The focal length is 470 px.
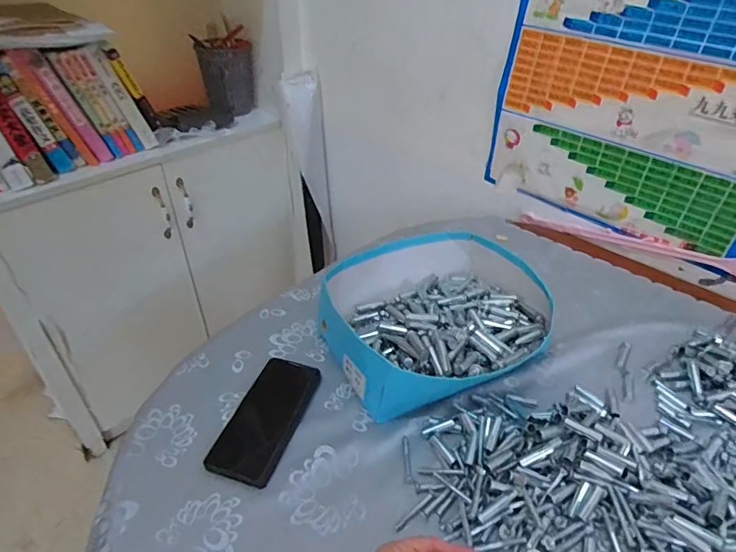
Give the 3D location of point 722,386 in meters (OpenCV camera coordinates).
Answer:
(0.447, 0.139, 0.591)

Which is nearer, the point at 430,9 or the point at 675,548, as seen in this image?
the point at 675,548

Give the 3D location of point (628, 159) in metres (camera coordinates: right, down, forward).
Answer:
(0.437, -0.195, 0.787)

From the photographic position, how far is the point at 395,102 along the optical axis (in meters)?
1.167

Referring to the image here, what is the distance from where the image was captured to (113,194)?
1068 millimetres

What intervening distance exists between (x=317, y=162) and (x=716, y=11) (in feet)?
3.096

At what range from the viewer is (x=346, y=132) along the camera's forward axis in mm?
1308

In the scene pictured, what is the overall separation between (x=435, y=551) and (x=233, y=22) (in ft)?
4.036

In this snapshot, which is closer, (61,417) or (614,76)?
(614,76)

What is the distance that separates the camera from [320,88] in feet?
4.117

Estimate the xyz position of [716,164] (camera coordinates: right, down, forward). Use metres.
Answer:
(0.524, -0.167, 0.703)

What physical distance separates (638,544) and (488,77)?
80.9 cm

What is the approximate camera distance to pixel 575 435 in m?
0.523

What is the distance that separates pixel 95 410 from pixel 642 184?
4.638 ft

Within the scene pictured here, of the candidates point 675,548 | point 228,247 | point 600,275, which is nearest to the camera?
point 675,548

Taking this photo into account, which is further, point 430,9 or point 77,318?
point 77,318

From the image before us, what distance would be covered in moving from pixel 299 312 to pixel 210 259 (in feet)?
2.337

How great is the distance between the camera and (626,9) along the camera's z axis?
0.705m

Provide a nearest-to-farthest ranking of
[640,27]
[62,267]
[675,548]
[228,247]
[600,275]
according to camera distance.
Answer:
[675,548]
[640,27]
[600,275]
[62,267]
[228,247]

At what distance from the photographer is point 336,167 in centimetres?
137.0

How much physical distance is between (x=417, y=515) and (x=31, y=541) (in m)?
1.172

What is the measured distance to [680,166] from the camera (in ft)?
2.430

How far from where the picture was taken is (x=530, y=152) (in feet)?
2.968
